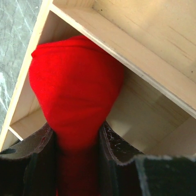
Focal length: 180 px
(1) fingertips—the wooden tray at (144, 61) distance? I need it in inches. Don't use digits.
Solution: three inches
(2) fingertips—the underwear at (76, 81) distance? I need it in inches. Don't use digits.
Solution: two inches
